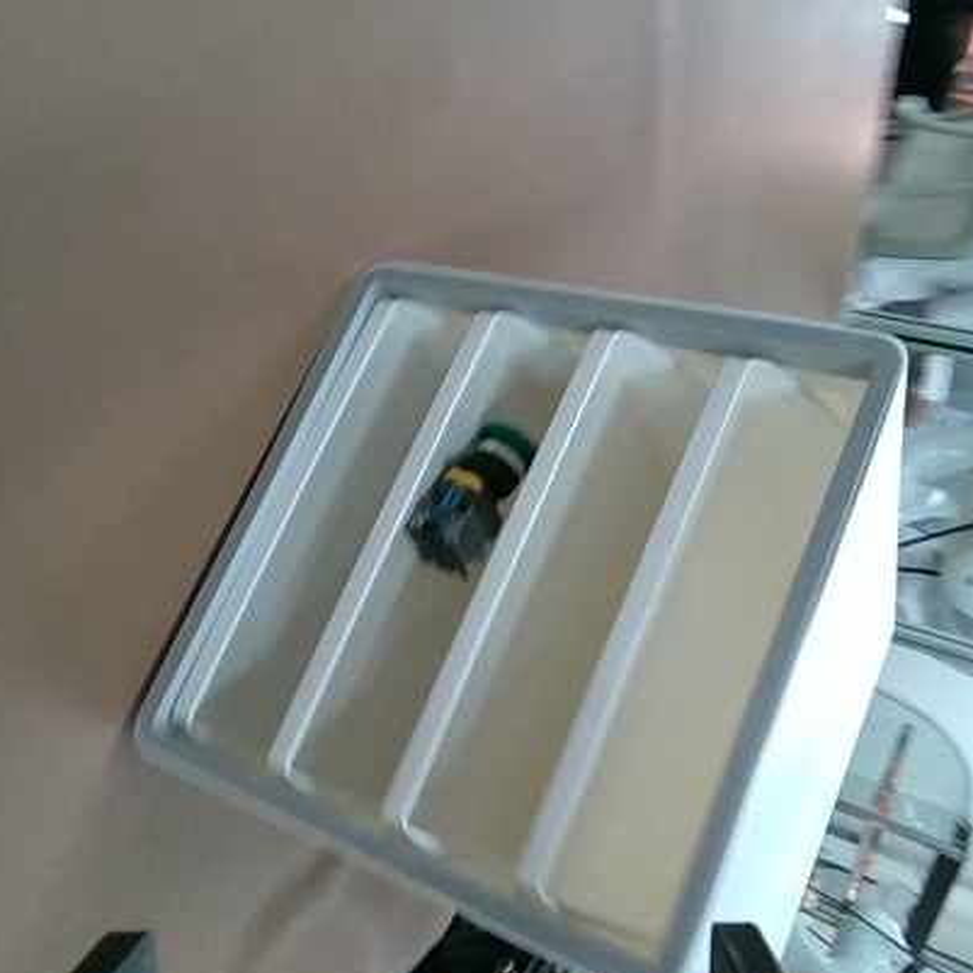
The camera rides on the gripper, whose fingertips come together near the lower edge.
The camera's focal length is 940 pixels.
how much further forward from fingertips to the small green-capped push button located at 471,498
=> 12.1 inches
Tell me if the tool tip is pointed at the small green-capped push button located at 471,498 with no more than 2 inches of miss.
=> nope
